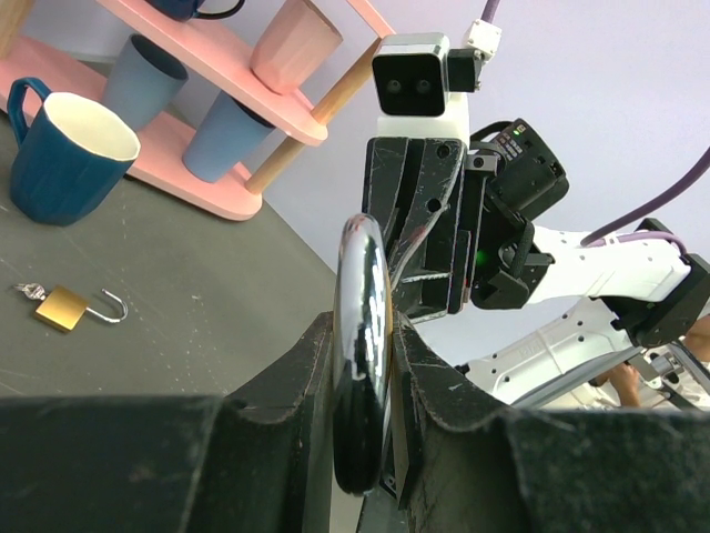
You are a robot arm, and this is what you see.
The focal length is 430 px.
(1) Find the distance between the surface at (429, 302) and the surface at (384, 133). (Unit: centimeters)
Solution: 10.9 centimetres
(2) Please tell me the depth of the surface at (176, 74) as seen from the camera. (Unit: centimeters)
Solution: 53.7 centimetres
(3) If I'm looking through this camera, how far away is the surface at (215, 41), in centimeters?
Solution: 54.1 centimetres
